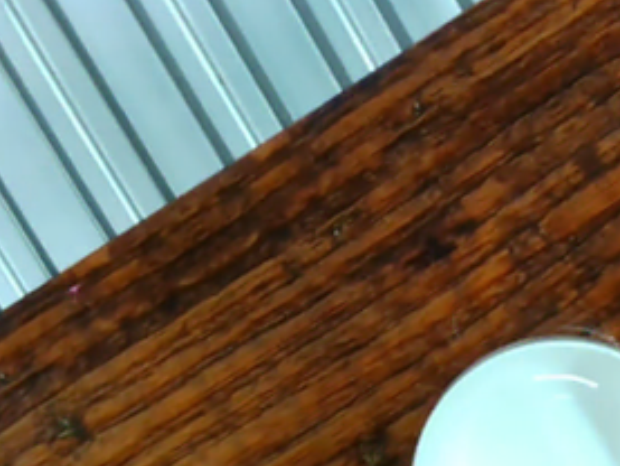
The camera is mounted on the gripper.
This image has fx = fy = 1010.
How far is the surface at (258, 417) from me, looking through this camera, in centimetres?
approximately 59.7 cm
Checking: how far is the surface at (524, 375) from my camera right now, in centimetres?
approximately 54.8 cm
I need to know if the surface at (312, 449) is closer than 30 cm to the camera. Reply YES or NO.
NO
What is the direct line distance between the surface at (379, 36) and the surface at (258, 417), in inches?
approximately 9.0 in
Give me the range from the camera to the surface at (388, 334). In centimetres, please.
approximately 58.1 cm
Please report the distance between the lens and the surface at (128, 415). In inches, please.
approximately 24.0 in
